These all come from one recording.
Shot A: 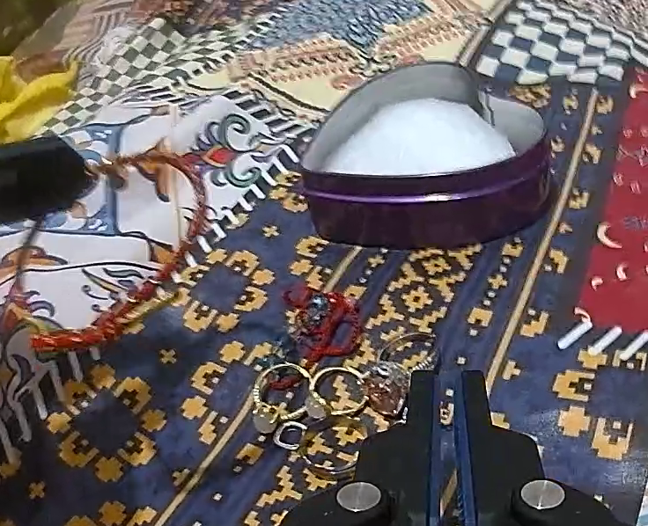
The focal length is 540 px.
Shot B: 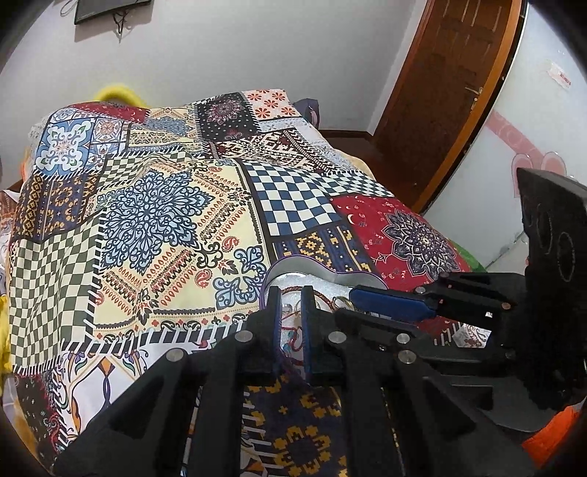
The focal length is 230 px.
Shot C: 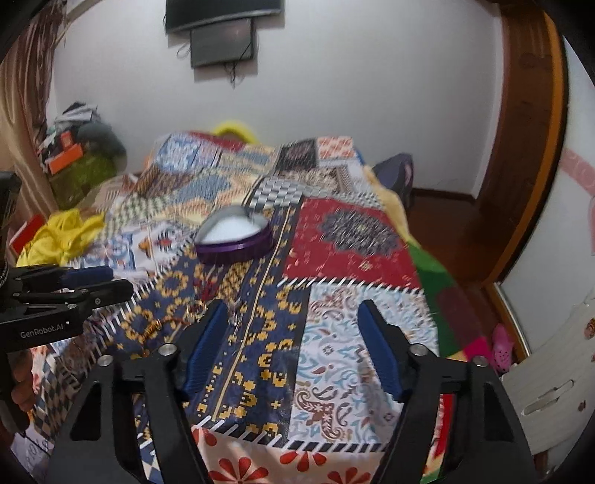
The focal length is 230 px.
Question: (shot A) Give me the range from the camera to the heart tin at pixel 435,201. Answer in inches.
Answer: 8 inches

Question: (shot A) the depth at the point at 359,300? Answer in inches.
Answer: 8 inches

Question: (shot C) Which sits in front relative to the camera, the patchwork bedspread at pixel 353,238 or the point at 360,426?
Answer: the point at 360,426

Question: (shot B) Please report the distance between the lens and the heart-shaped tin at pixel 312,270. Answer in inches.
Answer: 7 inches

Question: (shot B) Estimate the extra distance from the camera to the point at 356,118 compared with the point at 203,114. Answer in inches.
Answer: 50 inches

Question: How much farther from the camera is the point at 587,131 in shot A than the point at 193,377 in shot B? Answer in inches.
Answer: 7 inches

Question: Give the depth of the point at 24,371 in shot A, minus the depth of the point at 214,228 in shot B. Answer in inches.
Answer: -1 inch

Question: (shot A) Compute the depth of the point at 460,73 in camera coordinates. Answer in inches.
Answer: 10 inches

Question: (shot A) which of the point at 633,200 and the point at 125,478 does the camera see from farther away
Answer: the point at 633,200

